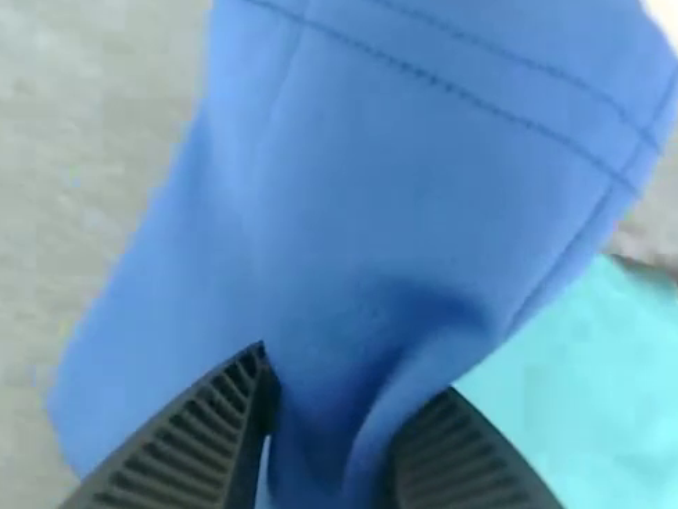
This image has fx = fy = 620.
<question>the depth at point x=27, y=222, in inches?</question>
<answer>~9.3 in</answer>
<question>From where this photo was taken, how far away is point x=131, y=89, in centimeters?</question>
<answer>~25.5 cm</answer>
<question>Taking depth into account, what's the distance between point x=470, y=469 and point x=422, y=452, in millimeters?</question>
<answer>~8 mm</answer>
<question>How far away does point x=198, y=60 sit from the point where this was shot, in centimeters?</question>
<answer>~26.4 cm</answer>
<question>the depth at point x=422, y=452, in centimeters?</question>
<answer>~9.5 cm</answer>
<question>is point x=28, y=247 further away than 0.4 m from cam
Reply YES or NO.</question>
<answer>NO</answer>
